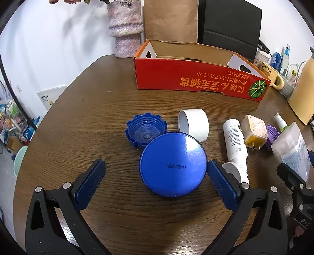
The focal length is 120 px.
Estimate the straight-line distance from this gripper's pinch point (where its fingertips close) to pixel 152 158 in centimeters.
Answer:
2.4

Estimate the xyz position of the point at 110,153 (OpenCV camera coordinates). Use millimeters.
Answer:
(-60, 39, 148)

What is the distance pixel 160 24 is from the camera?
1.092 feet

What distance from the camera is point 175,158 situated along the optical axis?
0.348 feet

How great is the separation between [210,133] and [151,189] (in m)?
0.117

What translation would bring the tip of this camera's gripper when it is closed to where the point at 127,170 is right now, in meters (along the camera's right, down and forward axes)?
(-0.034, 0.020, 0.004)

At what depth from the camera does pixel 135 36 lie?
351 millimetres

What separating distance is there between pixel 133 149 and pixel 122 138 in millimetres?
25

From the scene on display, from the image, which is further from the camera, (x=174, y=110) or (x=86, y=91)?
(x=86, y=91)

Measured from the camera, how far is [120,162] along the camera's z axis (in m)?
0.141

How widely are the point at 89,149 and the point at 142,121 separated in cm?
8.7

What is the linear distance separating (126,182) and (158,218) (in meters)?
0.056

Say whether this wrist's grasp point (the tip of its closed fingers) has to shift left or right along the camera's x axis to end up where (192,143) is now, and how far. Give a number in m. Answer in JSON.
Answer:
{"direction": "right", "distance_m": 0.034}

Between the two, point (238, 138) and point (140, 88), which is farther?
point (140, 88)

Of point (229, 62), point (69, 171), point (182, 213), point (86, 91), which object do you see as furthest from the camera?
point (229, 62)

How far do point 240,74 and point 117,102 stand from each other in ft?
0.831

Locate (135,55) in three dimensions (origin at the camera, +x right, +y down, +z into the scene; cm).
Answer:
(-3.8, -12.6, 19.6)

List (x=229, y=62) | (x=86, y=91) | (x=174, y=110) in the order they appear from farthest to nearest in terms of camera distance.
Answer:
(x=229, y=62) → (x=86, y=91) → (x=174, y=110)

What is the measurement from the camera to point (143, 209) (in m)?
0.104

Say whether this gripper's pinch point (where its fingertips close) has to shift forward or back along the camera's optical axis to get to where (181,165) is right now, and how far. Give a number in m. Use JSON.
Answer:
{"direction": "back", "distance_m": 0.026}

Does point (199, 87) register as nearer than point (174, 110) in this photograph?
No

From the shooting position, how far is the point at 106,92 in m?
0.243

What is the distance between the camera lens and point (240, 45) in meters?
0.305

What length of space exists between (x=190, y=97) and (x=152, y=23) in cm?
35.4

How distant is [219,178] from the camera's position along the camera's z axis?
0.079 meters

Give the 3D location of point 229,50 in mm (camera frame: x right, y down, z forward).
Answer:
(271, -269, 323)

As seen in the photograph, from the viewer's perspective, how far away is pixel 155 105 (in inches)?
8.26
